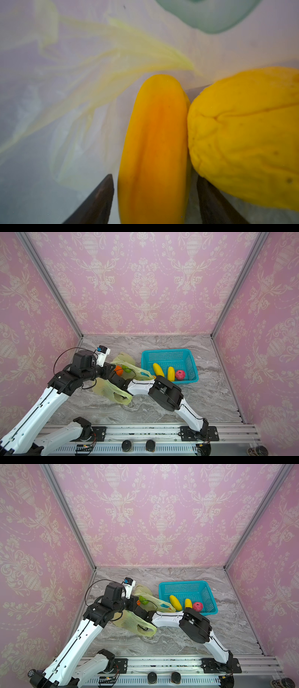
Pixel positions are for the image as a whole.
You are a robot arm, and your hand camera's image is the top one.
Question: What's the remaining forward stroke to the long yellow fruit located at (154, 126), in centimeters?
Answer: 1.9 centimeters

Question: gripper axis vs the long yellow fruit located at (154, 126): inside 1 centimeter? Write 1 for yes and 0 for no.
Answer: 0

